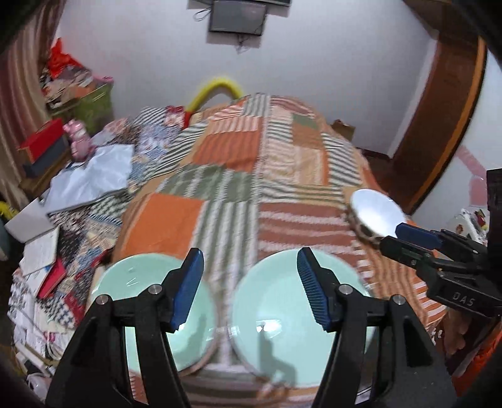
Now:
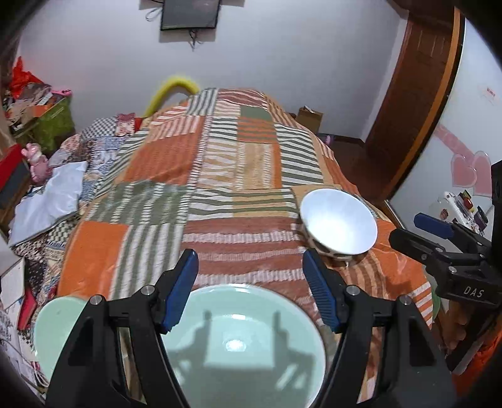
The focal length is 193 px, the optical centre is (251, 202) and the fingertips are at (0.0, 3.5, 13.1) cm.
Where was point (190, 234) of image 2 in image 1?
[264, 212]
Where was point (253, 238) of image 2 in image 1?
[315, 220]
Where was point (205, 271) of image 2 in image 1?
[281, 241]
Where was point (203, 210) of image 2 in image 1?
[272, 195]
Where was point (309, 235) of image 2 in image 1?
[357, 222]
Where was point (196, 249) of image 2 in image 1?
[270, 224]
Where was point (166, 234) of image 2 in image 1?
[243, 210]
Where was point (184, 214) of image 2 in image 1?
[255, 196]
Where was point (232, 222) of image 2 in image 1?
[298, 207]
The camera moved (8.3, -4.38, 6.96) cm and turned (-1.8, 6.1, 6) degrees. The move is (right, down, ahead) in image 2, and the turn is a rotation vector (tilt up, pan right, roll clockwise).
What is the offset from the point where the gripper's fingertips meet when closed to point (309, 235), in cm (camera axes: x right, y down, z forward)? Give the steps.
In image 1: (357, 222)
Lens distortion: large, but it has little effect on this depth
Corrected for the turn = (357, 222) rotated by (1.8, -6.1, -6) degrees = (333, 205)
Disparity in y = 205 − 235 = -30 px
Pixels from centre = 205 − 202 = 3 px
Depth = (focal length × move down − pixels from centre × move ahead) / disparity = (193 × (-4.38) − 3 × 6.96) / (-30) = (-845.34 − 20.88) / (-30) = -866.22 / (-30) = 28.9 cm
Right of the camera ≈ 9.0 cm
Down from the camera ≈ 5.1 cm
From the fingertips = (right, down, depth) − fingertips = (9.0, 5.1, 28.9) − (0.0, 3.5, 13.1) = (9.0, 1.6, 15.8) cm
Would the fingertips close on that exact spot? no
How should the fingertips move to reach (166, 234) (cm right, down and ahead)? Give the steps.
In image 1: (243, 210)
Lens distortion: too large to triangulate
Estimated depth ≈ 28.2 cm
Right of the camera ≈ -13.5 cm
Down from the camera ≈ 5.1 cm
From the fingertips = (right, down, depth) − fingertips = (-13.5, 5.1, 28.2) − (0.0, 3.5, 13.1) = (-13.5, 1.6, 15.1) cm
Would the fingertips close on that exact spot? no
